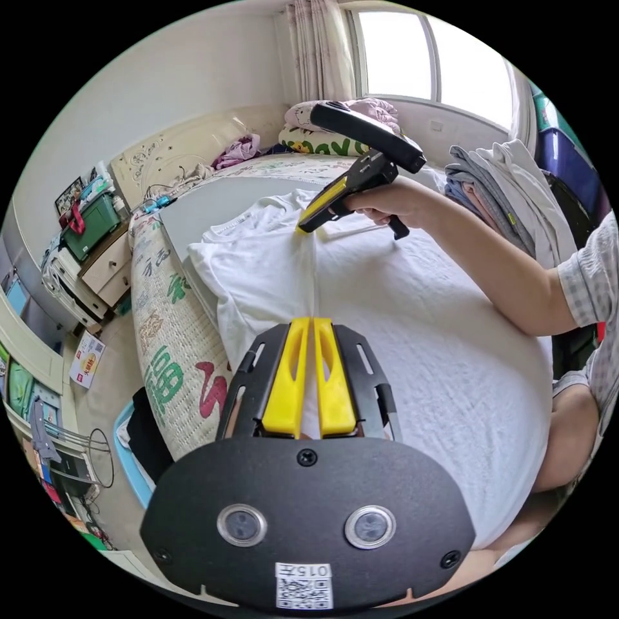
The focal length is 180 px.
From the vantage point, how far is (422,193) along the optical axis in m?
0.14

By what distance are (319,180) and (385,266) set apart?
48.3 cm

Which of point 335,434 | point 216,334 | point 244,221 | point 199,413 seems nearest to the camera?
point 335,434

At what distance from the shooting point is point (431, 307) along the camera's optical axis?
187 mm

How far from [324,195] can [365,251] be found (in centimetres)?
9.9

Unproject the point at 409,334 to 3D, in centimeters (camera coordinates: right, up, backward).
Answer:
(10.2, -2.1, -17.2)

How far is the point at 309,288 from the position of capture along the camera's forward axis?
0.22 metres

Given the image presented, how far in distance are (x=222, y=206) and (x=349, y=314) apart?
539mm

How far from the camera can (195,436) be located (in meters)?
0.14

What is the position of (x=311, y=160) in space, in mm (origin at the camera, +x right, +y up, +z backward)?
(1, 896, -825)

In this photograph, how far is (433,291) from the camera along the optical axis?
0.20 m

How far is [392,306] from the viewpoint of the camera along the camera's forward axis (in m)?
0.19

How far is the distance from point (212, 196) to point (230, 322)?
0.69 m

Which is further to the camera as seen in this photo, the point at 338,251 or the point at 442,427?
the point at 338,251

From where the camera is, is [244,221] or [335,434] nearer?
[335,434]

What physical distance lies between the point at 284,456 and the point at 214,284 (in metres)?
0.26

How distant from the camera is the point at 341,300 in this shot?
0.673 ft

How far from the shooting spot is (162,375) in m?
0.19

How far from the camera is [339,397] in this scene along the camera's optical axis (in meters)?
0.07

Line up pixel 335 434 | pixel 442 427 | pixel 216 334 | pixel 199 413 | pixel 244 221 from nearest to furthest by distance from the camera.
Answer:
pixel 335 434, pixel 442 427, pixel 199 413, pixel 216 334, pixel 244 221

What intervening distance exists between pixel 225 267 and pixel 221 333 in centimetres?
12.1

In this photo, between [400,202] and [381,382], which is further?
[400,202]

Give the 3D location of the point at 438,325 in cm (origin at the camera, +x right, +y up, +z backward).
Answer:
(14.1, -1.3, -17.3)
